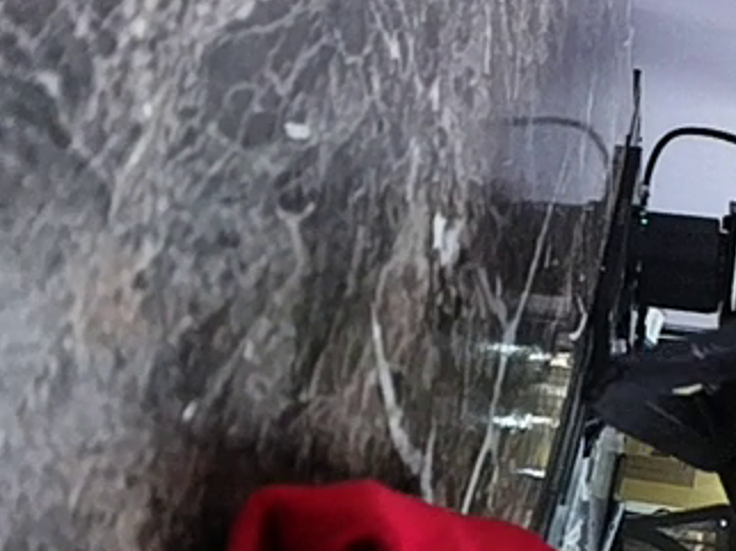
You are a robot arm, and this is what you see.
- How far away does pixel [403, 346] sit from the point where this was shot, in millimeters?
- Approx. 131 millimeters.
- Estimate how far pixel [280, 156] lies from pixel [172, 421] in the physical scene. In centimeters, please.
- Approx. 3.2 centimeters.
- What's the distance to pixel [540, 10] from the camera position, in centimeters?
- Approx. 21.3 centimeters.
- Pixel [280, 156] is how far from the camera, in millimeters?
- Approx. 86 millimeters.
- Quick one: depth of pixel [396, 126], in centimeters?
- Approx. 11.8 centimeters.
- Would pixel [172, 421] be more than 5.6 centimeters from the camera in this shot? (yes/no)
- Yes.
